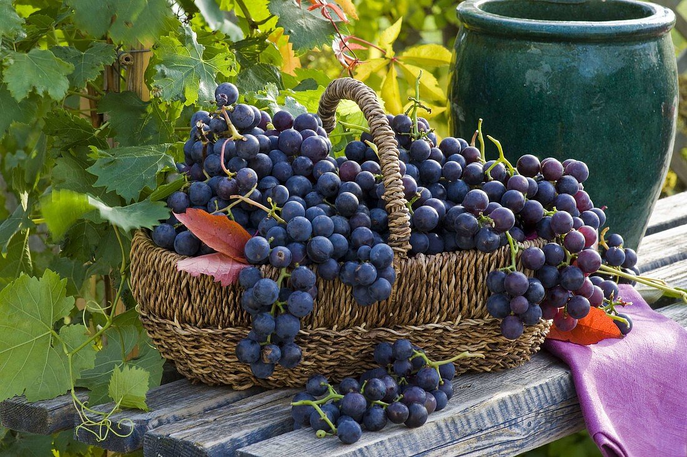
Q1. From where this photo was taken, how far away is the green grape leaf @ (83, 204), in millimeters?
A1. 1010 millimeters

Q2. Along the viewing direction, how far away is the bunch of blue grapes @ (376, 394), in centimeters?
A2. 99.3 centimeters

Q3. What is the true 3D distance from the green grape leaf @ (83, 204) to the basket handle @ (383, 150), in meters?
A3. 0.274 meters

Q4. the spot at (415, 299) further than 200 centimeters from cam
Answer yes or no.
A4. no

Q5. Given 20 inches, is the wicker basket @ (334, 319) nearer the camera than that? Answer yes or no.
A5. no

